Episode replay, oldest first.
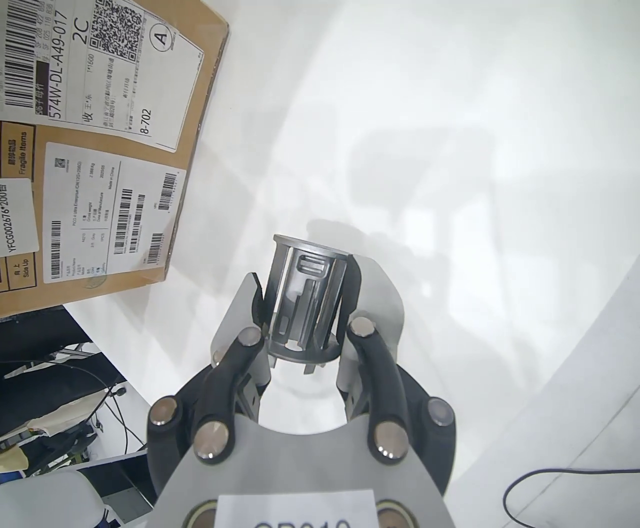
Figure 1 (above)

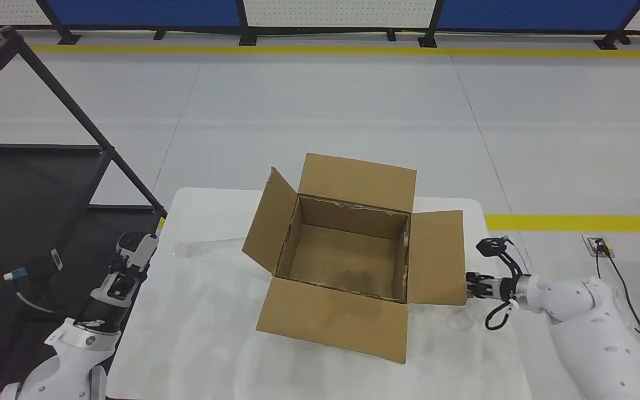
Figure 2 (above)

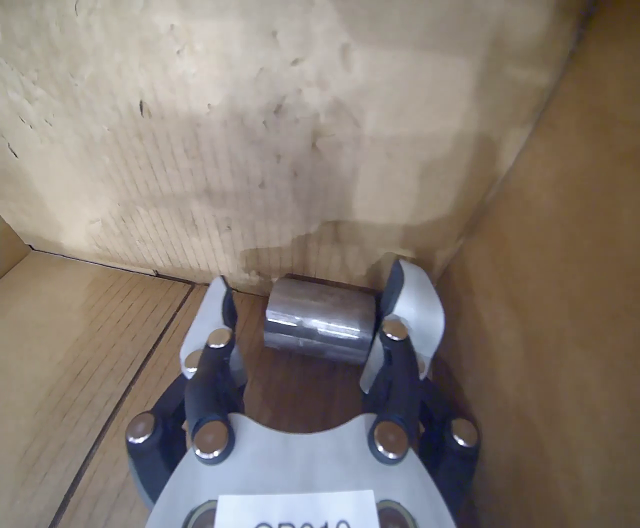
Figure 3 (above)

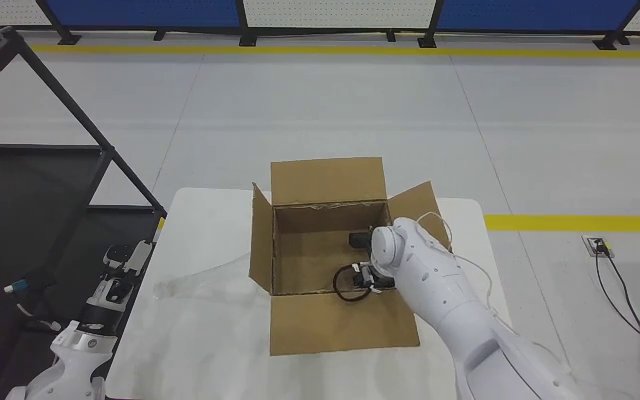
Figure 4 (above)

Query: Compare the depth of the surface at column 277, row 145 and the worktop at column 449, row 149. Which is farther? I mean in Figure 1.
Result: surface at column 277, row 145
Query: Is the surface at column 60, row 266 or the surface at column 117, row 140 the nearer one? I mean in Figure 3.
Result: surface at column 117, row 140
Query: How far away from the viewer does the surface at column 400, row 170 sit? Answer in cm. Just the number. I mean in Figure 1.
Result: 14.3
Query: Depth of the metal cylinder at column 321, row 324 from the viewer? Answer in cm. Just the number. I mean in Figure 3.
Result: 14.0
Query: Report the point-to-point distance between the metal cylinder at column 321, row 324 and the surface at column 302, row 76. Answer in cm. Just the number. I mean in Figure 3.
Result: 11.8
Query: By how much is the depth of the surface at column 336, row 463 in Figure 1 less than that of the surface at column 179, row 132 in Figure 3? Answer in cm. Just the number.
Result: 5.0
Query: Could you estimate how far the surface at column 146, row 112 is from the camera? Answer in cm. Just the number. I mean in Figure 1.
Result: 17.0
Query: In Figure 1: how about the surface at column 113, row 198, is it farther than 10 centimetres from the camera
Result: yes
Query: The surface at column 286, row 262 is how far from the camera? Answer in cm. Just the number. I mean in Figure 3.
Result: 15.7
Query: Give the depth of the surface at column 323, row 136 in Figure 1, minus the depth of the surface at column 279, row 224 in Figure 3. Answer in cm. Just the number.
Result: 2.5
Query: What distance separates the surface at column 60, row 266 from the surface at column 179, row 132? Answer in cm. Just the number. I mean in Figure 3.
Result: 17.6
